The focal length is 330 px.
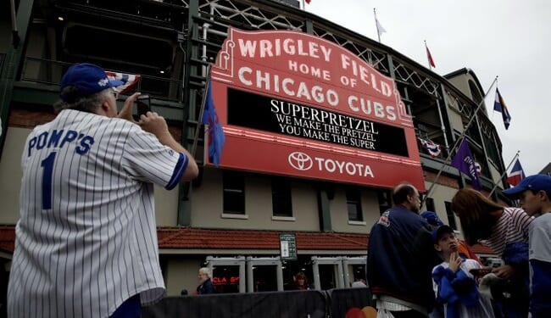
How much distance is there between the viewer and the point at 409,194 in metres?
3.42

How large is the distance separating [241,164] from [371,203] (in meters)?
6.91

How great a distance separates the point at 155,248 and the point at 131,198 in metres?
0.27

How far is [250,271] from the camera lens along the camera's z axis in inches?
428

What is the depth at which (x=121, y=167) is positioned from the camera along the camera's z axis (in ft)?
5.27

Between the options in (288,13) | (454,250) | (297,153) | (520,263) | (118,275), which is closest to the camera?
(118,275)

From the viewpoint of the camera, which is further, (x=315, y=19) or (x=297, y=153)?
(x=315, y=19)

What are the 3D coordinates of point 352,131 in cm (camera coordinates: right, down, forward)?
(322, -117, 1404)

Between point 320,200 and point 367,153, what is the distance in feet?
9.10

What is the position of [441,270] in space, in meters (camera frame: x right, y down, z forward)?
(1.83, 1.23, 3.68)

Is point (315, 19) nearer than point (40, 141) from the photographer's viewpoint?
No

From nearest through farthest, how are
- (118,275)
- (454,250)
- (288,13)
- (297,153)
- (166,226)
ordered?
(118,275), (454,250), (166,226), (297,153), (288,13)

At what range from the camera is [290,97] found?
42.7 ft

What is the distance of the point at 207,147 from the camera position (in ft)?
34.0

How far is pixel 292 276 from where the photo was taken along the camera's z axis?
1226cm

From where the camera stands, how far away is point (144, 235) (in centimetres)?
159

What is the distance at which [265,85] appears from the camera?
1263 cm

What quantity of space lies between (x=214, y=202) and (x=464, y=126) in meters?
20.6

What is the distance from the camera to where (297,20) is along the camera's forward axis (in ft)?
53.1

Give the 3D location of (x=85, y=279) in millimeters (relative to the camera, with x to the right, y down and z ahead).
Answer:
(-787, 498, 1382)

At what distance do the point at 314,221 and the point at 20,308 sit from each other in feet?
40.2

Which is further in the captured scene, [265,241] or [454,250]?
[265,241]

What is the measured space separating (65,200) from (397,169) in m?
14.3
